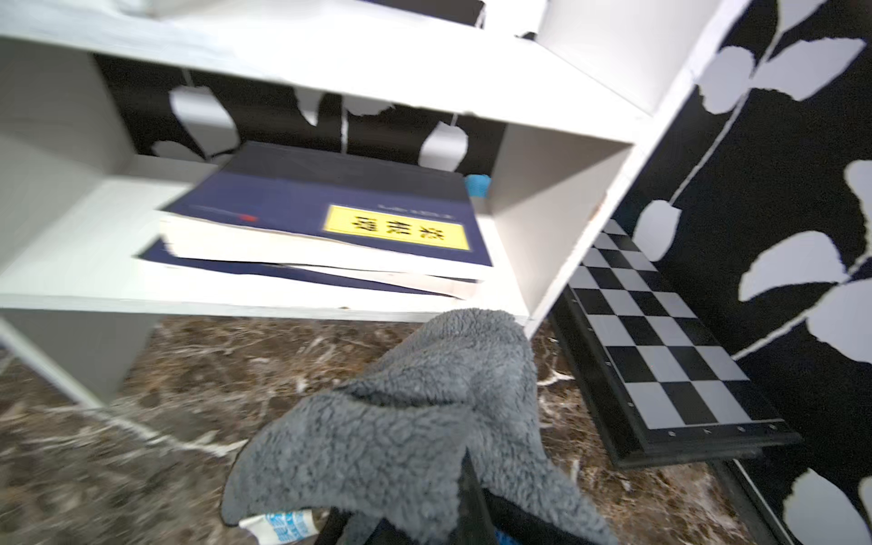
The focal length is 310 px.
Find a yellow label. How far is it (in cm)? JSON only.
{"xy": [359, 222], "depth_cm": 20.0}
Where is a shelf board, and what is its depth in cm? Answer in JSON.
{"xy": [501, 80], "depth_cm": 13.4}
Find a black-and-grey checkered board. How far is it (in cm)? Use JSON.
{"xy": [691, 396], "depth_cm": 30.0}
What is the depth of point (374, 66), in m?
0.110
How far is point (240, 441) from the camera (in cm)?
24.1
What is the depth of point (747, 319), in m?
0.359
